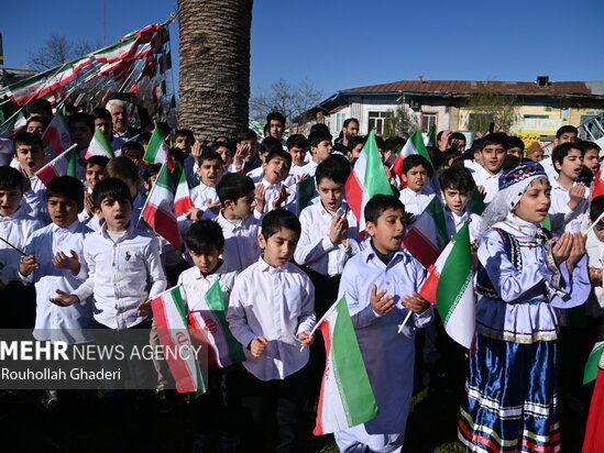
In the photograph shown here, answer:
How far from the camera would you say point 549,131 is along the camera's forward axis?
38402 mm

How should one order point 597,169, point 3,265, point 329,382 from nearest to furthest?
point 329,382
point 3,265
point 597,169

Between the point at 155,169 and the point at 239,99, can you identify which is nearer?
the point at 155,169

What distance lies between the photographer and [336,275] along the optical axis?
4.08 m

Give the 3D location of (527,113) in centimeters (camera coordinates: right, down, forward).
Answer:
(1711, -856, 3907)

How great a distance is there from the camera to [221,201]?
405 cm

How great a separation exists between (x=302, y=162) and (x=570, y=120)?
3827 centimetres

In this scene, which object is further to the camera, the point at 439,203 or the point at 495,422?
the point at 439,203

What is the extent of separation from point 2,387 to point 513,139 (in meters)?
6.13

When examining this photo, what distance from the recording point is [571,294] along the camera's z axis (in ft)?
9.96

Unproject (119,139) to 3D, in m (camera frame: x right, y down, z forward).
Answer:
(-2.55, -1.22, 7.21)

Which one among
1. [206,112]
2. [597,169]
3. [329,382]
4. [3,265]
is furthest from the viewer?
[206,112]

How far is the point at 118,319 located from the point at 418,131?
11.8ft

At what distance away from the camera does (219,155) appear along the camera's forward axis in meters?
5.26

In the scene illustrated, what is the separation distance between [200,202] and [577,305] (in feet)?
11.6

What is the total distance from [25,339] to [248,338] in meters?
2.03

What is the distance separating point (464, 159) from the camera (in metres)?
6.77

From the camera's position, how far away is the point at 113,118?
7401mm

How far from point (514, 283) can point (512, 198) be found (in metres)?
0.57

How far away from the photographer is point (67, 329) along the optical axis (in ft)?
12.2

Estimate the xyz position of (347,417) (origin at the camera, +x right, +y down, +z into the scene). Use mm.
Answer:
(236, 1000, 2702)

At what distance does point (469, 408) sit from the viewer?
3.20 metres

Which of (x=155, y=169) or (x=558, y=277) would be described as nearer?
(x=558, y=277)
